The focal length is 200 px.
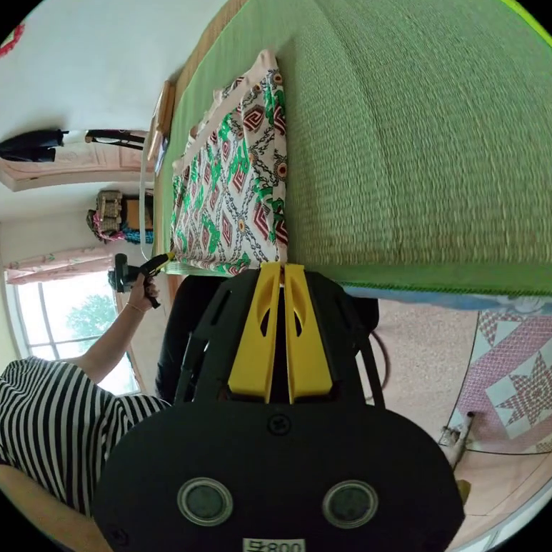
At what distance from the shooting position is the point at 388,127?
0.108 metres

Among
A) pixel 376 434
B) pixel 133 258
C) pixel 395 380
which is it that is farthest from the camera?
pixel 133 258

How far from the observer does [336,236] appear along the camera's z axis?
6.31 inches

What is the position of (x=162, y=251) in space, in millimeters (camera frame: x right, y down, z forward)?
(-539, -113, 861)

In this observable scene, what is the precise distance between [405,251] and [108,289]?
367.7cm

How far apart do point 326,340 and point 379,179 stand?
120 millimetres

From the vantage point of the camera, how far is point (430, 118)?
0.274 feet

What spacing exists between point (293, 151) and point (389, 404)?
0.897m

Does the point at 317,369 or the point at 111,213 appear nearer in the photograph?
the point at 317,369

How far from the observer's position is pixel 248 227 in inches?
9.50

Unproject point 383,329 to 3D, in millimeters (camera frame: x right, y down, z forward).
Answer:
(390, 196, 651)

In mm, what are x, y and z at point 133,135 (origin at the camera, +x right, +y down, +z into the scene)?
(-1031, -999, 1009)

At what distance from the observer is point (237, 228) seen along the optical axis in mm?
266

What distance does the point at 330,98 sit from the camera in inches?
5.49

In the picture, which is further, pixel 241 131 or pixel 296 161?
pixel 241 131

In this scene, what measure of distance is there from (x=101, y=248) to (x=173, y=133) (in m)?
2.600

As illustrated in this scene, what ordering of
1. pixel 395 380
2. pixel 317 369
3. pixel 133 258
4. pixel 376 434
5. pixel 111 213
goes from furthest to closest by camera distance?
pixel 133 258 > pixel 111 213 > pixel 395 380 > pixel 317 369 > pixel 376 434

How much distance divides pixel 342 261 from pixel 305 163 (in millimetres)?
102

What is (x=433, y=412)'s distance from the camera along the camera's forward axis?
1.567ft

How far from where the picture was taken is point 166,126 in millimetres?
683

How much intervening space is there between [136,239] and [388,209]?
9.962 ft

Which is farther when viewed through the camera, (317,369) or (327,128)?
(327,128)

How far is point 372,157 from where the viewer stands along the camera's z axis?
0.407 feet
